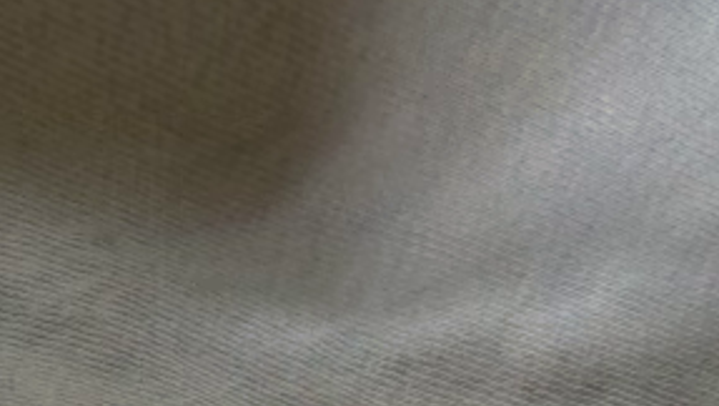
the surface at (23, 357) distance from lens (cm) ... 8.7
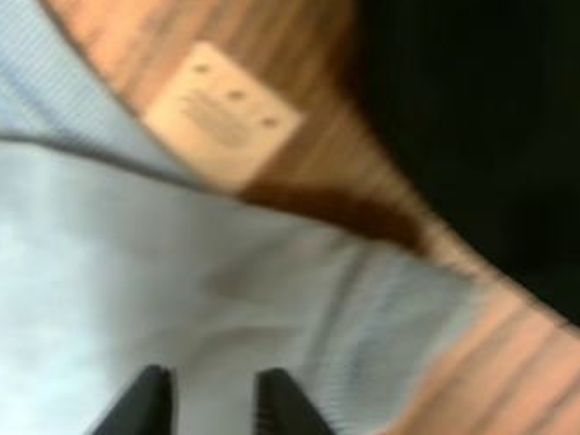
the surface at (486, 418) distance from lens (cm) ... 14.0
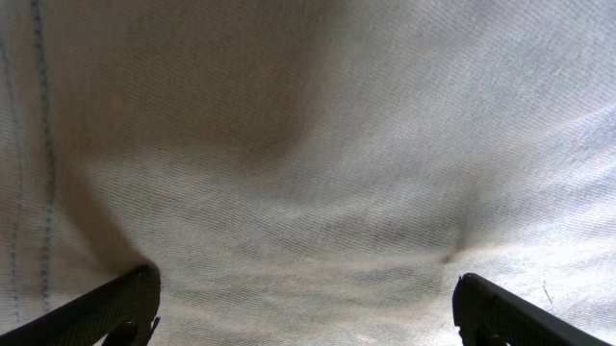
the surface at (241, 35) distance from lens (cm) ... 6.7
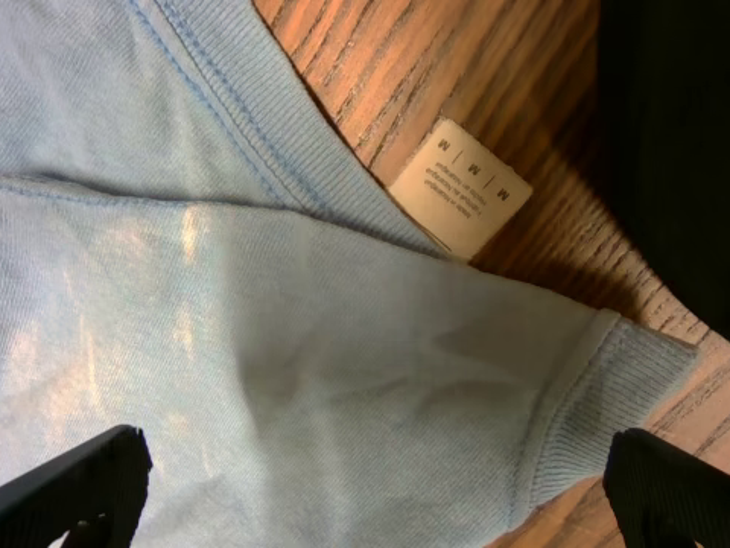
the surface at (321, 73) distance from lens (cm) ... 11.1
